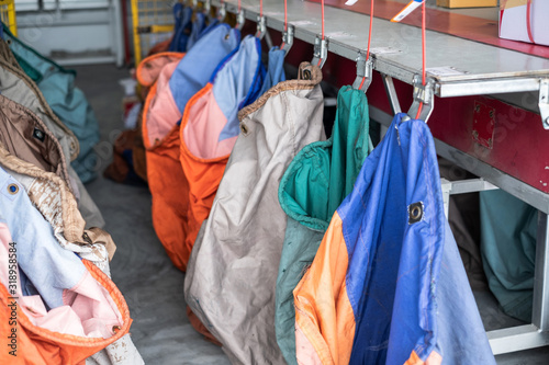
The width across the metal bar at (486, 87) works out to 0.04 metres.
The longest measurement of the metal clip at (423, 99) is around 0.11 metres.
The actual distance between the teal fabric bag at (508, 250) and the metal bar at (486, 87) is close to 1.50 metres.
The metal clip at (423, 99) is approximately 0.05 metres in width.
